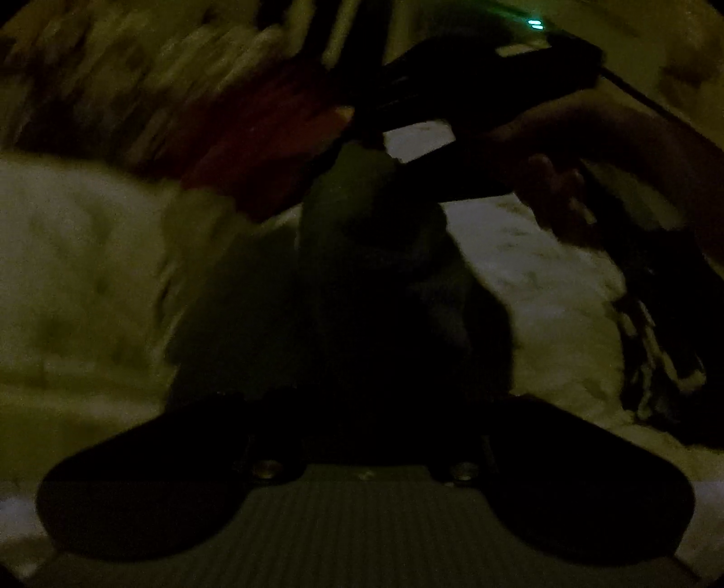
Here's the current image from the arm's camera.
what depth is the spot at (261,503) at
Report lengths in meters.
About 0.051 m.
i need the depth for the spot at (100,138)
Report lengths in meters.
Around 0.240 m.
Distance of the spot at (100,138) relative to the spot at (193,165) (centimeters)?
I get 12.5 cm.
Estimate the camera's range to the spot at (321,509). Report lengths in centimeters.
It's about 5.1 cm away.
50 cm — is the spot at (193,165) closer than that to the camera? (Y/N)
Y
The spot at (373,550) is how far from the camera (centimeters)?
It's 4.2 cm away.
